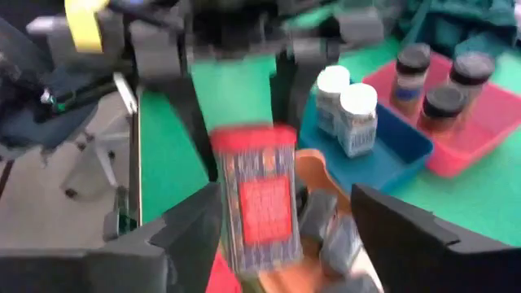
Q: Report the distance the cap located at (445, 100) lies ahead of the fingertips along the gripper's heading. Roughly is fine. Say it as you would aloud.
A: Two hundred nineteen millimetres
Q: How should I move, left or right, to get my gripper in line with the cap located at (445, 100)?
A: Right
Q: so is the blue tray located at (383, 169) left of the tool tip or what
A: No
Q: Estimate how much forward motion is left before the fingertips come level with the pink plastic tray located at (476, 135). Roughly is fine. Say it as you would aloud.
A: Two hundred seventy-four millimetres
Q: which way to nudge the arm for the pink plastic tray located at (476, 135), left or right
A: Right
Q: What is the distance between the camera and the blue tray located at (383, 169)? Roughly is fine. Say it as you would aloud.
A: Three hundred ninety-one millimetres
